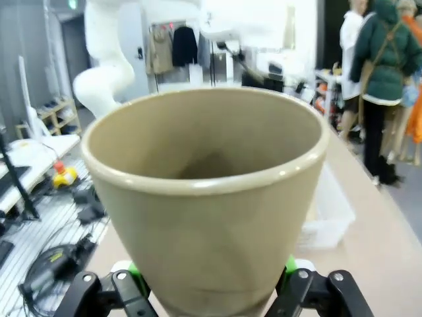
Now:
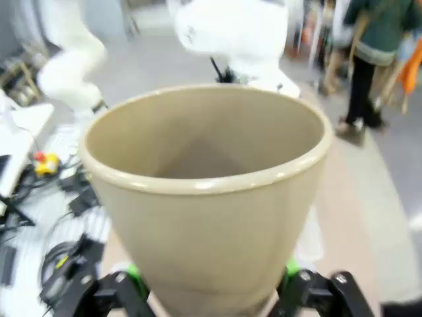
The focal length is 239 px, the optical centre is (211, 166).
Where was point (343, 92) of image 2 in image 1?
[358, 155]
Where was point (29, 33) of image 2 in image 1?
[60, 89]
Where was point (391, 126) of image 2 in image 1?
[406, 180]
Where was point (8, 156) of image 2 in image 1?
[28, 168]
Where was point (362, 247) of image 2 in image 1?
[393, 230]
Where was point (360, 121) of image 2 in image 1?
[376, 180]
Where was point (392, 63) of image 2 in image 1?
[399, 112]
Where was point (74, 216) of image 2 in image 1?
[81, 223]
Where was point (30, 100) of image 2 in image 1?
hidden
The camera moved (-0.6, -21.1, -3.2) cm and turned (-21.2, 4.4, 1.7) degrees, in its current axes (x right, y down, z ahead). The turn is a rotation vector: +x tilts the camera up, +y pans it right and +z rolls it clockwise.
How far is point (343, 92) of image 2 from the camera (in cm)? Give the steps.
Same point in image 1: (358, 155)
Lens distortion: too large to triangulate
Depth ≈ 224.6 cm
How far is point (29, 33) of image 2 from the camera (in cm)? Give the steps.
Same point in image 1: (60, 89)
Lens distortion: too large to triangulate
Depth ≈ 219.3 cm
